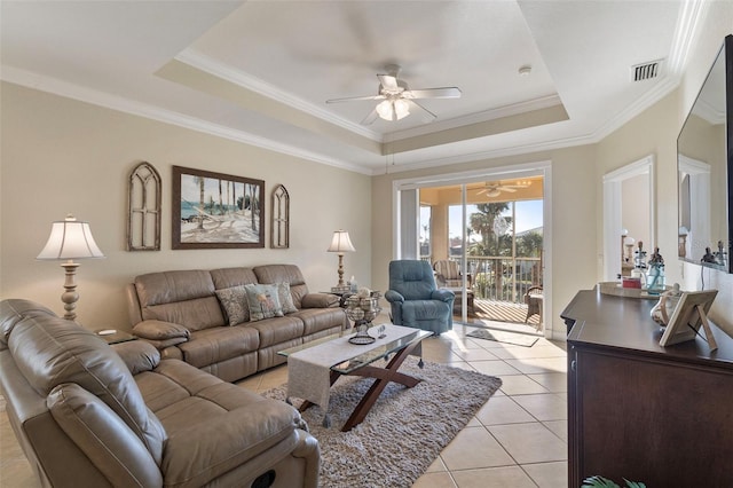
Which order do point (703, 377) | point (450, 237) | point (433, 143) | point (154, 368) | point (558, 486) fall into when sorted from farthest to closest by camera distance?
point (450, 237), point (433, 143), point (154, 368), point (558, 486), point (703, 377)

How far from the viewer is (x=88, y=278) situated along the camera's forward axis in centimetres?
295

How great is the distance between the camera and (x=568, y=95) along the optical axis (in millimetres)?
2980

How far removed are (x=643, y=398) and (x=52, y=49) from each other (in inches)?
150

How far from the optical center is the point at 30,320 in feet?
4.61

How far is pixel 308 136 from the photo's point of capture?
13.6ft

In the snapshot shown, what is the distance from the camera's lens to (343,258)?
5297 mm

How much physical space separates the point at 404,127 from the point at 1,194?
4.05 metres

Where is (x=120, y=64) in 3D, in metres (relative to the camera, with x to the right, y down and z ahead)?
(-1.81, -1.32, 2.51)

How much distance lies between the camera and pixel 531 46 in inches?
106

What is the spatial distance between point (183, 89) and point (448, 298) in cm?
377

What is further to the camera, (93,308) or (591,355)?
(93,308)

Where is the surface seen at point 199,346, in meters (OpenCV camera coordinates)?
(-1.35, 0.83, 2.76)

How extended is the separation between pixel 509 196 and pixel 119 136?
5682mm

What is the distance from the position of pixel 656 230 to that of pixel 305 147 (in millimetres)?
3863

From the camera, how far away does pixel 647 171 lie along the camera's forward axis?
10.1 ft

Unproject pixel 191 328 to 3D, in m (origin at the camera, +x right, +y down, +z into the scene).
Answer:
(-1.63, 0.78, 3.18)

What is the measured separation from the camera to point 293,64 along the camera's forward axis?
302 cm

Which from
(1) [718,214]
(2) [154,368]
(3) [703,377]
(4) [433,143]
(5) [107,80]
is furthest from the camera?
(4) [433,143]

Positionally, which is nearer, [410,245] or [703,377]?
[703,377]

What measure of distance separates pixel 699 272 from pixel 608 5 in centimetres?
160

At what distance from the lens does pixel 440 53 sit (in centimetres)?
282

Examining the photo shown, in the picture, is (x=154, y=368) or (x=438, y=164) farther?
(x=438, y=164)
